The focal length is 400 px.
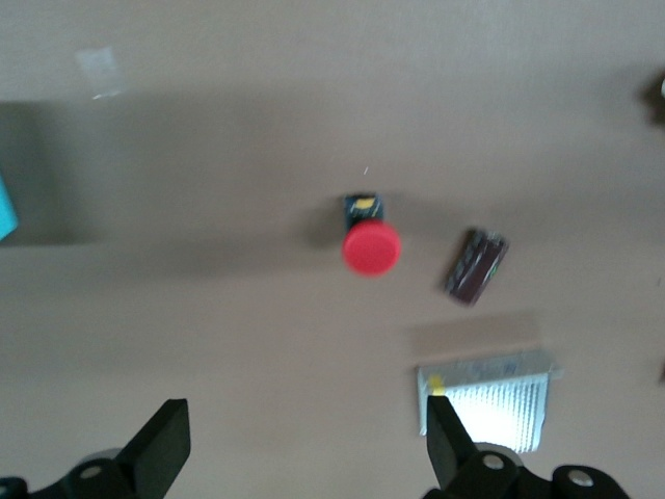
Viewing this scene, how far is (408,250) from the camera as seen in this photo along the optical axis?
352mm

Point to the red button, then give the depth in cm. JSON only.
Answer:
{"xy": [372, 247], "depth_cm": 26.5}

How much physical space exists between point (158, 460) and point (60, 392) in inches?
14.19

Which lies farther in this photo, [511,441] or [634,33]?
[511,441]

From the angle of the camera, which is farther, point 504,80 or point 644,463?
point 644,463

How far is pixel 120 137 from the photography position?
301mm

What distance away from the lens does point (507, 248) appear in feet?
1.074

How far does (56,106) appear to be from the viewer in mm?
289

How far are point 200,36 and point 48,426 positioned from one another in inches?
16.30

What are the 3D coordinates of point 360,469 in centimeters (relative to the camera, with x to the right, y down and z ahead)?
(2.8, 25.2, 46.8)

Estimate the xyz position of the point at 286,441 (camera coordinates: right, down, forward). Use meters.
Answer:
(-0.055, 0.207, 0.442)

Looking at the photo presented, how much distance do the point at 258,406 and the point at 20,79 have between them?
0.345 m

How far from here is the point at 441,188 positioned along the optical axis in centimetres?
33.0

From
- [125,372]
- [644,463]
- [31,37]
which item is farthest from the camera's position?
[644,463]

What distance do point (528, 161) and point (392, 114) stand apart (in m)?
0.119

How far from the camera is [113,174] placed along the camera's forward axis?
31.2 centimetres

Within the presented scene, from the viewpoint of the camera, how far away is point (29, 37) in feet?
0.890

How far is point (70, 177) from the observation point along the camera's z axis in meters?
0.311
